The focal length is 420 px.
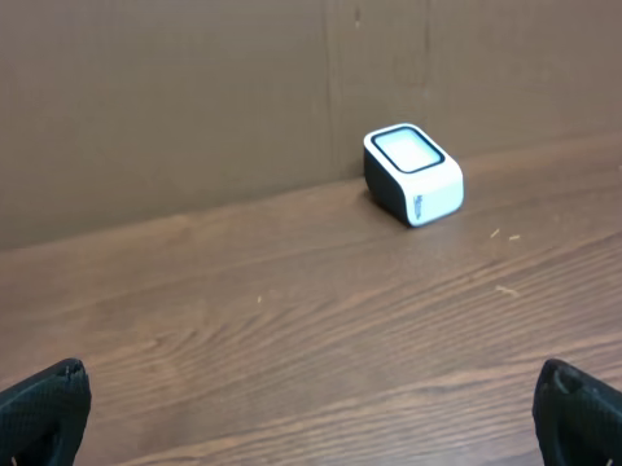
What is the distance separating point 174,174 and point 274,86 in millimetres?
193

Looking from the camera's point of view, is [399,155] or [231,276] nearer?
[231,276]

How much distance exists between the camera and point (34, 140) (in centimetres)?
55.8

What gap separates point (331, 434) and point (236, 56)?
46.3cm

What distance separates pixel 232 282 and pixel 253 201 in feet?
0.626

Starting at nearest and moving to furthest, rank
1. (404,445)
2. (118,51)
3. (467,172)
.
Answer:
1. (404,445)
2. (118,51)
3. (467,172)

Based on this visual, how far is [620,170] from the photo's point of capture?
0.599 meters

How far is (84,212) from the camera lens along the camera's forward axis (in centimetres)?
62.0

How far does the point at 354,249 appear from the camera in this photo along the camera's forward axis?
508 mm

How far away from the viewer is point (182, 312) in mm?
446

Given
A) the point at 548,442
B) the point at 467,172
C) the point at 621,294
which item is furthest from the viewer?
the point at 467,172

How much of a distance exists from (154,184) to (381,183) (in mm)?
329

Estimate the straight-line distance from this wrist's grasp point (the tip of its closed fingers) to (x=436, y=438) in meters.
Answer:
0.256

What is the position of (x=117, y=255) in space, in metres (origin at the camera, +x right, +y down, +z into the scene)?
(-0.257, 0.030, 0.554)

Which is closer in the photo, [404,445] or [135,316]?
[404,445]

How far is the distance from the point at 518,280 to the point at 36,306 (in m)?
0.537

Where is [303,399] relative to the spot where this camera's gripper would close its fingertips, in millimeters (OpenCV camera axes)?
(-4, 102, 247)

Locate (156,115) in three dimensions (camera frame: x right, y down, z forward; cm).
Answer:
(-21.1, -16.0, 57.0)

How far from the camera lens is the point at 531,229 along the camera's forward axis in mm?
503

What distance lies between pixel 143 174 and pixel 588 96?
28.07 inches

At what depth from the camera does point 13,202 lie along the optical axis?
1.949 feet

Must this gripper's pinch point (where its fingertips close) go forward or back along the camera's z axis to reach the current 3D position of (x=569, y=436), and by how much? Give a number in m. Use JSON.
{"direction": "back", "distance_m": 0.018}

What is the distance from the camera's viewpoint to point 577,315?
38.6 cm

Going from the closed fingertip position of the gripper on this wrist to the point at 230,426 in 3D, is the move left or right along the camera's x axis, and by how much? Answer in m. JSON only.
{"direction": "left", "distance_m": 0.062}

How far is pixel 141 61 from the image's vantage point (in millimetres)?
532

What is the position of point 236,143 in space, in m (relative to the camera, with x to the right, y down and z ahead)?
(-0.108, -0.130, 0.608)

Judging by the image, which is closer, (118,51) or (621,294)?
(621,294)
